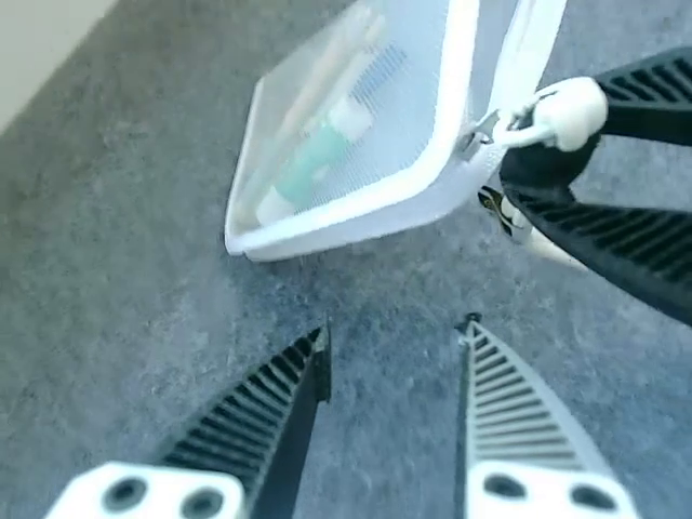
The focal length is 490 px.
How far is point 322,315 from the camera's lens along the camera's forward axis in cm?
30.1

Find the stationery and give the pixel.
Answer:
(317, 163)

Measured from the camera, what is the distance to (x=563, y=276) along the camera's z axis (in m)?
0.271

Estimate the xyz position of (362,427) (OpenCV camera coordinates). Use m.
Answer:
(0.010, 0.096, 0.277)

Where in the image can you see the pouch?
(357,120)

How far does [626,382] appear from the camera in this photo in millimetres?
250

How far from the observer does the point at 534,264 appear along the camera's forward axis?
0.276m

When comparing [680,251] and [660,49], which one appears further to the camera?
[660,49]

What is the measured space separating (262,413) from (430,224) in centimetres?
21.9

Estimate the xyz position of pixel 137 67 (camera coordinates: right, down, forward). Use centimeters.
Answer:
(-16.6, -15.3, 39.3)

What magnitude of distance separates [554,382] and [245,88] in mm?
283

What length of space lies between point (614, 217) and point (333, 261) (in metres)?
0.220

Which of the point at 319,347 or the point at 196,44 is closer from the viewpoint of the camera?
the point at 319,347

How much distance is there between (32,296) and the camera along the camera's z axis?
36.5cm

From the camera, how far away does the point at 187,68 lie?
37.9 centimetres

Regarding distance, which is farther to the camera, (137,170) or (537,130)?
(137,170)

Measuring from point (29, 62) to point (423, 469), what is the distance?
428mm

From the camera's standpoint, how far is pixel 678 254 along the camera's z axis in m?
0.087

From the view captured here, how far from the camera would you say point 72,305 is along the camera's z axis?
35.3cm
